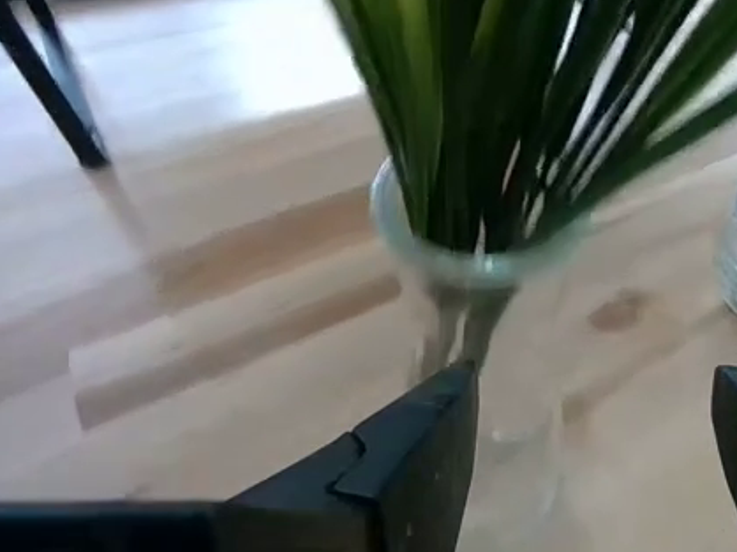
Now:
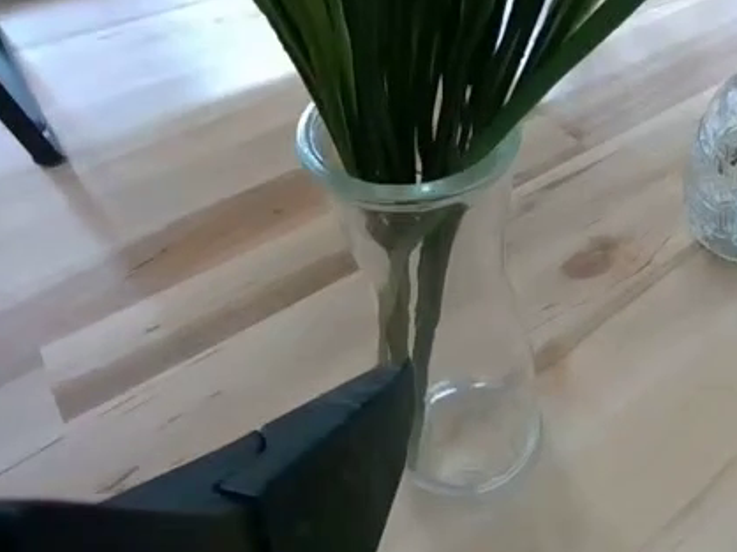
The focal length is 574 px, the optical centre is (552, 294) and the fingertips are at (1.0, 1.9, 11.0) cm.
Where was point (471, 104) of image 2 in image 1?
[543, 183]
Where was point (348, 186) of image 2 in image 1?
[416, 251]
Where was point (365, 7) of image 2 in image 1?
[464, 94]
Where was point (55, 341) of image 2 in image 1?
[83, 347]
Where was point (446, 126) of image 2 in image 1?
[515, 193]
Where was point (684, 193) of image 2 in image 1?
[717, 255]
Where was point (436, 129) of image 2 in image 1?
[503, 194]
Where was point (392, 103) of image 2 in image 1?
[469, 178]
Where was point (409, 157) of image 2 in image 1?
[476, 227]
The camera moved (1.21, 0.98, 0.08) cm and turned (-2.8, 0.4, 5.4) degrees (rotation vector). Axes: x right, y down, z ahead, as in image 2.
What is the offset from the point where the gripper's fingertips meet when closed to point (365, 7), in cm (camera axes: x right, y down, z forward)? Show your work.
Match in image 1: (464, 94)
Lens distortion: small
Corrected for the turn = (464, 94) rotated by (2.8, -0.4, -5.4) degrees = (438, 71)
Shift in x = 438 - 365 = 73 px
Pixels from centre = 438 - 552 = -114 px
Depth = (focal length × move right - pixels from centre × move ahead) / shift = (574 × 1.21 - (-114) × 0.08) / 73 = (694.54 - (-9.12)) / 73 = 703.66 / 73 = 9.6 cm
Right of the camera = (x - centre x) × depth / focal length = (365 - 552) × 9.6 / 574 = -3.1 cm
Down from the camera = (y - centre y) × depth / focal length = (7 - 294) × 9.6 / 574 = -4.8 cm
From the fingertips = (right, down, depth) - fingertips = (-3.1, -4.8, 9.6) - (1.0, 1.9, 11.0) = (-4.1, -6.7, -1.4) cm
Between the fingers? no
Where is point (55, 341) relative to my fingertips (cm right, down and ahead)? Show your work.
Match in image 1: (83, 347)
Lens distortion: small
Corrected for the turn = (83, 347) rotated by (2.8, -0.4, -5.4) degrees = (85, 363)
Shift in x = 85 - 55 = 30 px
Pixels from centre = 85 - 552 = -467 px
Depth = (focal length × move right - pixels from centre × move ahead) / shift = (574 × 1.21 - (-467) × 0.08) / 30 = (694.54 - (-37.36)) / 30 = 731.9 / 30 = 24.4 cm
Right of the camera ≈ -21.5 cm
Down from the camera ≈ 2.0 cm
From the fingertips = (right, down, depth) - fingertips = (-21.5, 2.0, 24.4) - (1.0, 1.9, 11.0) = (-22.5, 0.1, 13.4) cm
Between the fingers? no
